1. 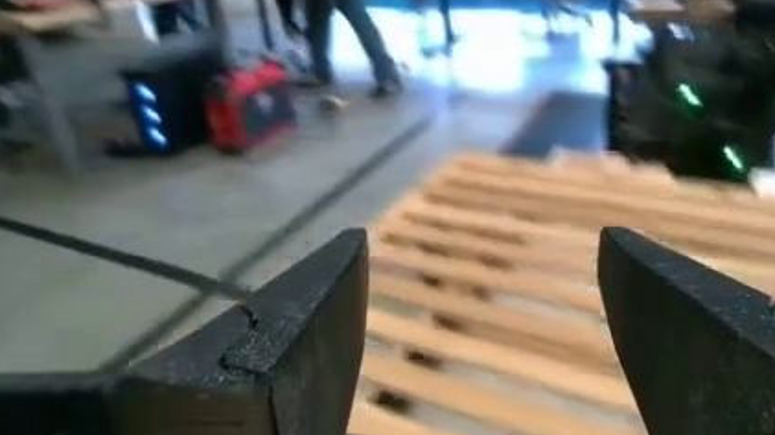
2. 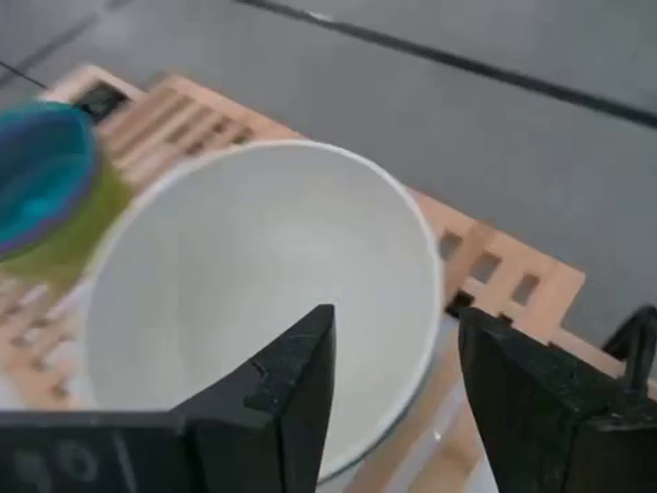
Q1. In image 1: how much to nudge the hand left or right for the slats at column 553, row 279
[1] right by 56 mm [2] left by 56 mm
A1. 1

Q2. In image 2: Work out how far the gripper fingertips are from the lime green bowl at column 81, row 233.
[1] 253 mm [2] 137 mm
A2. 1

